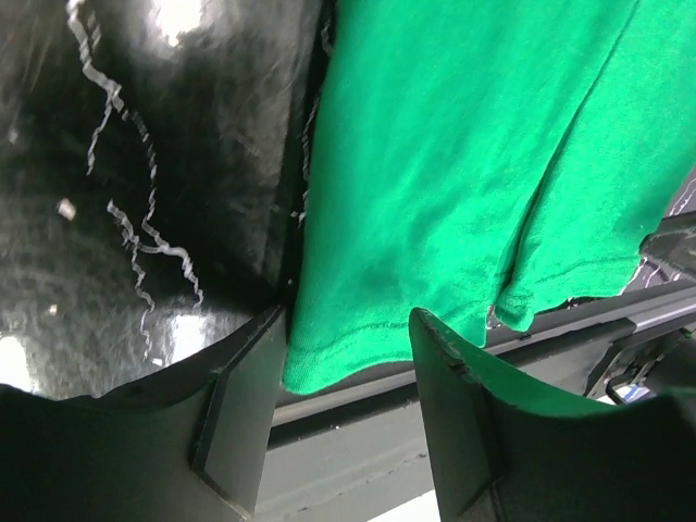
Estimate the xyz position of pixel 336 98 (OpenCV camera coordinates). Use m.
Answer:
(-0.003, -0.043, 0.109)

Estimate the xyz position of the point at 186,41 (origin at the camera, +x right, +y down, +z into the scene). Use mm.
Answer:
(-36, -50, 94)

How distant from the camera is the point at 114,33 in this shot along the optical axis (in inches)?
3.42

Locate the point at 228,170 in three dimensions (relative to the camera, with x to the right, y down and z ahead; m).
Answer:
(-0.033, -0.026, 0.114)

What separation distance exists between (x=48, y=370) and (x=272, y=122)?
0.313 feet

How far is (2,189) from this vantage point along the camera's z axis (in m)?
0.09

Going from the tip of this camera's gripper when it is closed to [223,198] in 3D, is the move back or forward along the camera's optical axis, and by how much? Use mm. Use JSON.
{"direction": "back", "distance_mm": 31}

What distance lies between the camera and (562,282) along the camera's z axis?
0.23 metres

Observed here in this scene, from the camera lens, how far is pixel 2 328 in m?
0.11

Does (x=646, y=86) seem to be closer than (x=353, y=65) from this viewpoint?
No

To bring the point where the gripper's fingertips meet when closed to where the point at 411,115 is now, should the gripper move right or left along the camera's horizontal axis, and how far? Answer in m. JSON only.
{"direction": "right", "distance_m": 0.020}

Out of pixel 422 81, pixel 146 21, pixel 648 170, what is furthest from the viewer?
pixel 648 170

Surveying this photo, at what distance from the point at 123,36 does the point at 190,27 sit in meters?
0.01

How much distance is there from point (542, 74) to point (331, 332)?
0.11 metres

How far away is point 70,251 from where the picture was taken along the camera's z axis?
10.6cm

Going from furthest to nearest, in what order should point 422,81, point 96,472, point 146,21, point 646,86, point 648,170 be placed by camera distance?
1. point 648,170
2. point 646,86
3. point 422,81
4. point 146,21
5. point 96,472

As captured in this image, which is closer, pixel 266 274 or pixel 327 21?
pixel 327 21

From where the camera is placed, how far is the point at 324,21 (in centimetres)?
10.5

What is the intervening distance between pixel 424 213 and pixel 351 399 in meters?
0.11

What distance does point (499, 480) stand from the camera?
64mm

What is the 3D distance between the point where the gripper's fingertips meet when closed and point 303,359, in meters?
0.02

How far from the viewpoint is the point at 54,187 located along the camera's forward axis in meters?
0.10

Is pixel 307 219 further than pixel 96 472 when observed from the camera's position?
Yes

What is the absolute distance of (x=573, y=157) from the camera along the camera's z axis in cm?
17.4

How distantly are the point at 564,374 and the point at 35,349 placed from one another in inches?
13.38

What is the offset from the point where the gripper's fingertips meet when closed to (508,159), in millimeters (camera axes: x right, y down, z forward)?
(61, -59, 8)

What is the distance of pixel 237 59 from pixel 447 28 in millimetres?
58
